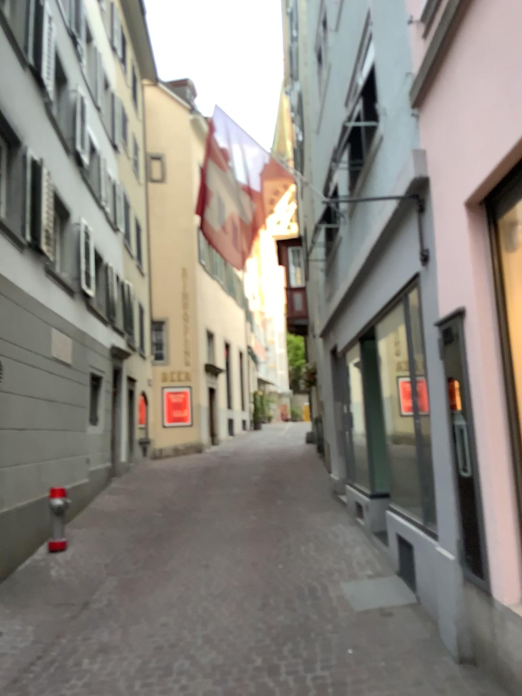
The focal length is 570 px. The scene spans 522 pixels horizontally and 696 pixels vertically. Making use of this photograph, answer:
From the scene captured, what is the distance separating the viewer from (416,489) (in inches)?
177

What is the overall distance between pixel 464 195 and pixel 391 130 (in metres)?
1.73

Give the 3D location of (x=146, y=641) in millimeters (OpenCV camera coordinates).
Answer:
(-851, 2182, 4211)

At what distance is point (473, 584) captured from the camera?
319 cm

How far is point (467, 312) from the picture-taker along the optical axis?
3160 millimetres

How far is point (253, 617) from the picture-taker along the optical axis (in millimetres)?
4422

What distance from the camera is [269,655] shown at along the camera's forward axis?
3740 mm

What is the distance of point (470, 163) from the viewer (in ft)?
9.91

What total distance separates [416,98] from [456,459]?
8.25 feet

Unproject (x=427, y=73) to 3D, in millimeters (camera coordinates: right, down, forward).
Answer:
(1093, -1808, 3783)

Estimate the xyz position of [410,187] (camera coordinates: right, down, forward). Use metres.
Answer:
(1.08, -1.16, 4.16)

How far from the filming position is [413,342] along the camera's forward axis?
4223mm

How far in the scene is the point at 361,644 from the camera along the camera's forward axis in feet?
12.3

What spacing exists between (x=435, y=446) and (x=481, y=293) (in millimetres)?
1170

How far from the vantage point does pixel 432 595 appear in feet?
12.7
